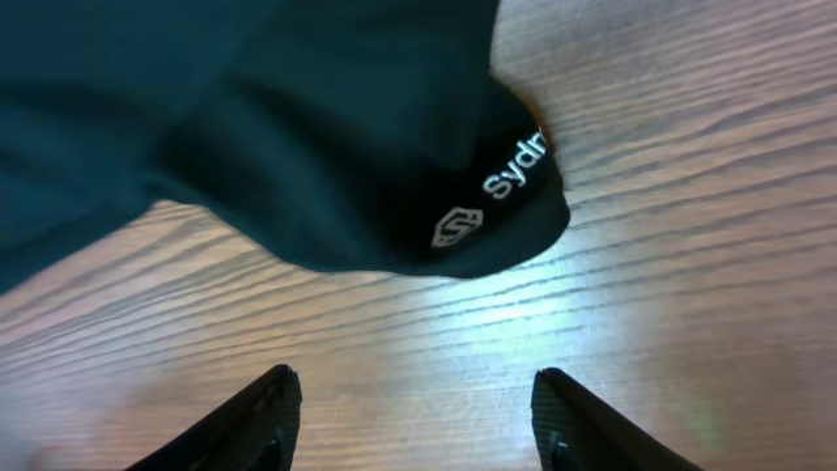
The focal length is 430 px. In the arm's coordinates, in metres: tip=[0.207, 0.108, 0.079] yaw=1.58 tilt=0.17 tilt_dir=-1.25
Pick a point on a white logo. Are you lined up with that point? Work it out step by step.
White logo: at (461, 221)
Going straight down, the gripper lands at: (443, 254)
Error right in the image ≈ 0.005 m
Error up in the image ≈ 0.011 m
Image right, in the arm's axes = (cos(yaw), sin(yaw)) = (cos(1.58), sin(1.58)) = (-0.009, 1.000)
Image up, in the arm's axes = (-sin(yaw), cos(yaw)) = (-1.000, -0.009)
Move = error right × image right + error up × image up = 0.005 × (-0.009, 1.000) + 0.011 × (-1.000, -0.009) = (-0.011, 0.005) m
New position = tip + move = (0.207, 0.108) + (-0.011, 0.005) = (0.196, 0.113) m
Length of the move = √((-0.011)² + 0.005²) = 0.012 m
Lined up (within 0.02 m)? 0.012 < 0.02, so yes
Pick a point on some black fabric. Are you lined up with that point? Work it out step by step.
Black fabric: at (309, 115)
Going straight down, the gripper lands at: (443, 254)
Error right in the image ≈ -0.055 m
Error up in the image ≈ 0.041 m
Image right, in the arm's axes = (cos(yaw), sin(yaw)) = (cos(1.58), sin(1.58)) = (-0.009, 1.000)
Image up, in the arm's axes = (-sin(yaw), cos(yaw)) = (-1.000, -0.009)
Move = error right × image right + error up × image up = -0.055 × (-0.009, 1.000) + 0.041 × (-1.000, -0.009) = (-0.041, -0.055) m
New position = tip + move = (0.207, 0.108) + (-0.041, -0.055) = (0.166, 0.053) m
Length of the move = √((-0.041)² + (-0.055)²) = 0.069 m
Lined up (within 0.02 m)? 0.069 ≥ 0.02, so no
